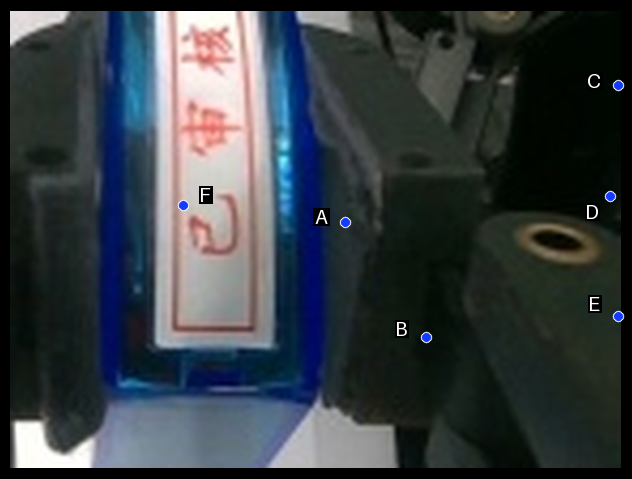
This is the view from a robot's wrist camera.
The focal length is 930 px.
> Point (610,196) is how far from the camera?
479 millimetres
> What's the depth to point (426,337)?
93 millimetres
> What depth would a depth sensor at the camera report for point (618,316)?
76 millimetres
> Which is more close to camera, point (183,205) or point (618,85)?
point (183,205)
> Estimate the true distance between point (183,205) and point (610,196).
412 millimetres
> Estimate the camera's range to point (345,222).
94 millimetres
